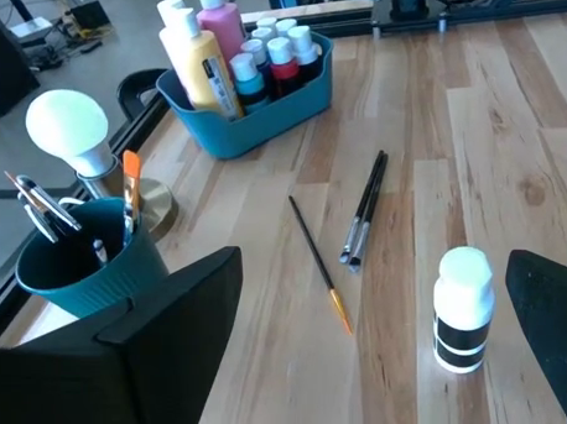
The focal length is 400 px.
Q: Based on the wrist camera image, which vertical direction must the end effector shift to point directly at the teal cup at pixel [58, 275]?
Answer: down
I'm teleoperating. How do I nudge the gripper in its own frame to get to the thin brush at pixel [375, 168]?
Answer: right: 3 cm / down: 5 cm / forward: 32 cm
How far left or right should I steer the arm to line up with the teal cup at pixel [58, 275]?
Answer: left: 21 cm
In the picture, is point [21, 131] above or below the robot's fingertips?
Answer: above
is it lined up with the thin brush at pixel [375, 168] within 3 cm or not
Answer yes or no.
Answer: no
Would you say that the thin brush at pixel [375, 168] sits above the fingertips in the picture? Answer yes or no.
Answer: yes
